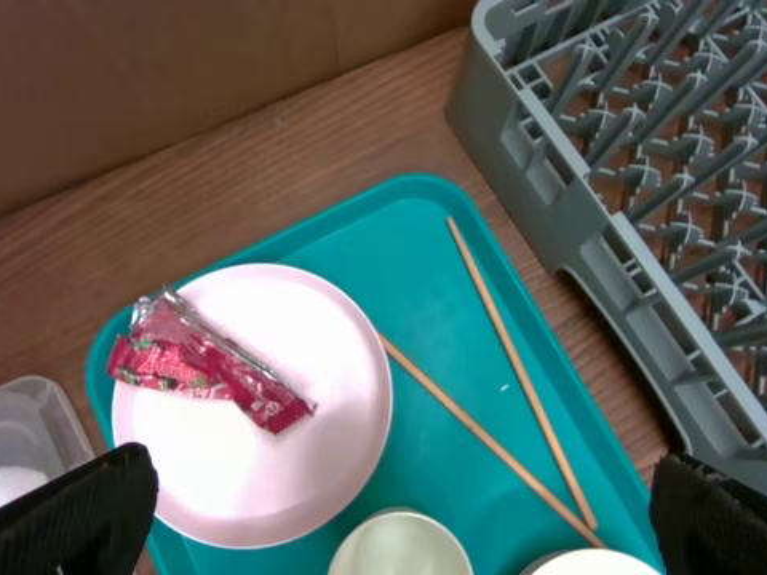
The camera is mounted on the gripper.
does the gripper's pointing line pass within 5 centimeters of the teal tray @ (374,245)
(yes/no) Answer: No.
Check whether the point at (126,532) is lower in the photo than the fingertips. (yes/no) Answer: Yes.
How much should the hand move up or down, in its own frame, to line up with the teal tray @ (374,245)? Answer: Down 7.0 centimeters.
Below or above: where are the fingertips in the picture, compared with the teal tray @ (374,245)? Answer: Below.
